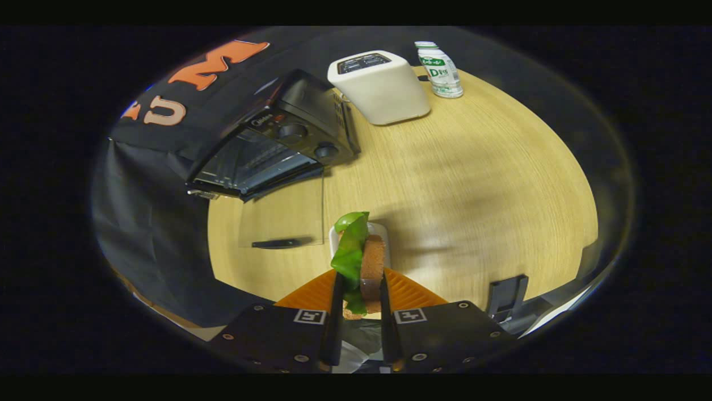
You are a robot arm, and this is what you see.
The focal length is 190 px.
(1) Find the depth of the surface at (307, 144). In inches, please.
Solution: 9.6 inches
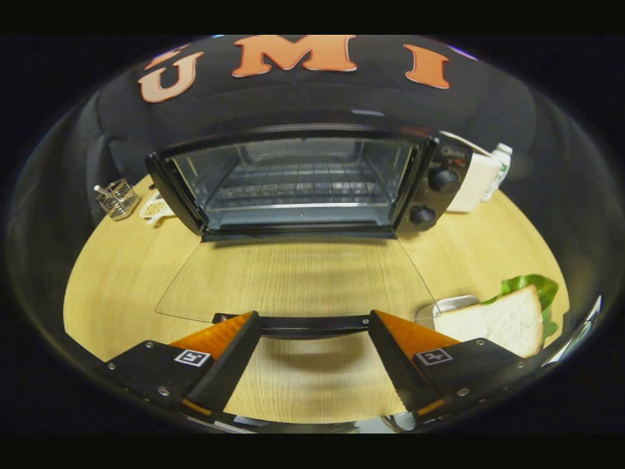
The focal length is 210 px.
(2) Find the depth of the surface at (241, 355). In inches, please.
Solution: 3.9 inches
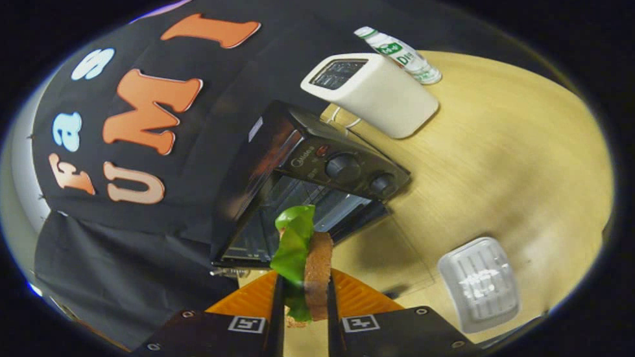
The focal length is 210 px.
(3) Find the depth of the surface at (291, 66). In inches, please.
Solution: 21.1 inches
